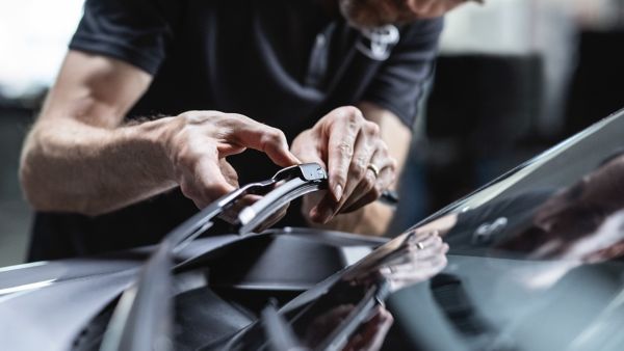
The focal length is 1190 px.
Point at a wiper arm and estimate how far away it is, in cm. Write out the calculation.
Pixel: (250, 188)
Edge pixels: (166, 240), (322, 169)
Apparent size = √((322 - 166)² + (240 - 169)²) = 171 px
Actual size ≈ 22.0 cm
Distance from the camera = focal length × actual size / apparent size = 1190 × 22.0 / 171 = 153.1 cm
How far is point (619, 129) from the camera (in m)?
1.76
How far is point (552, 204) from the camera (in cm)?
164.5
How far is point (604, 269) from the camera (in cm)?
155.0
